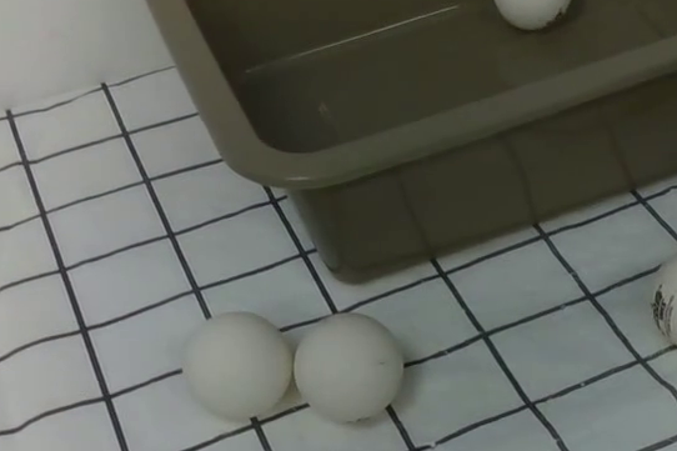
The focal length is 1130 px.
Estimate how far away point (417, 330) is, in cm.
45.8
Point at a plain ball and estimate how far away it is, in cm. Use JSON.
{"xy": [346, 359], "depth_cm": 40.6}
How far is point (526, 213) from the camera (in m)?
0.478
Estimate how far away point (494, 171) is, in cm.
43.7
